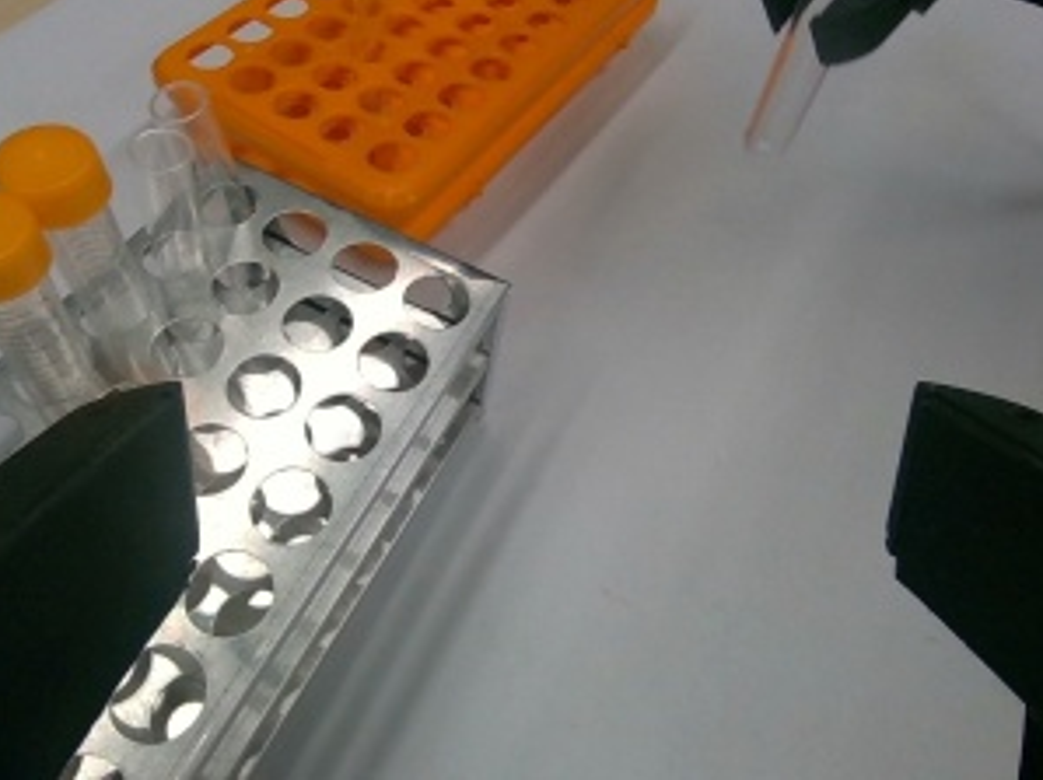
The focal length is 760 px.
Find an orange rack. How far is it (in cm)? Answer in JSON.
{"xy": [383, 106], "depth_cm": 30.4}
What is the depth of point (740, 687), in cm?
23.7
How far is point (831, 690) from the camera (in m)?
0.239
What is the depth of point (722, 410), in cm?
29.1
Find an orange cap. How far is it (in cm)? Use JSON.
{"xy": [47, 169], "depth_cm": 15.4}
